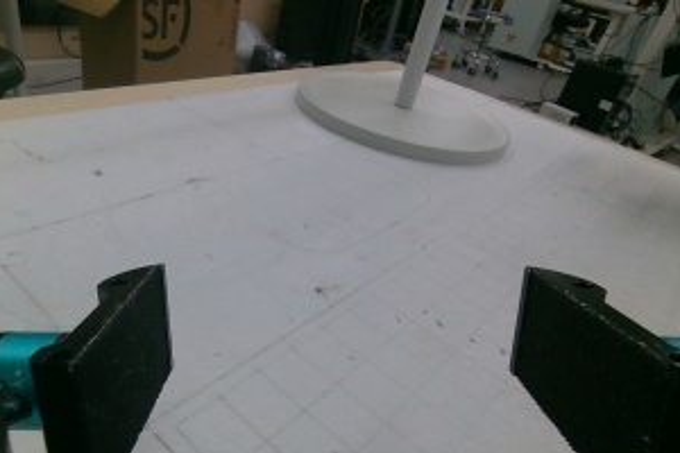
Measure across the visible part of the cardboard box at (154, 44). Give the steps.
Physical size ≈ 58.2 cm
Endpoints: (82, 44), (234, 44)
Size in pixels = 234 - 82 = 152 px
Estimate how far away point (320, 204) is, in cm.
31.0
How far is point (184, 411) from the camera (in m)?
0.17
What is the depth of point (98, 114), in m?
0.36
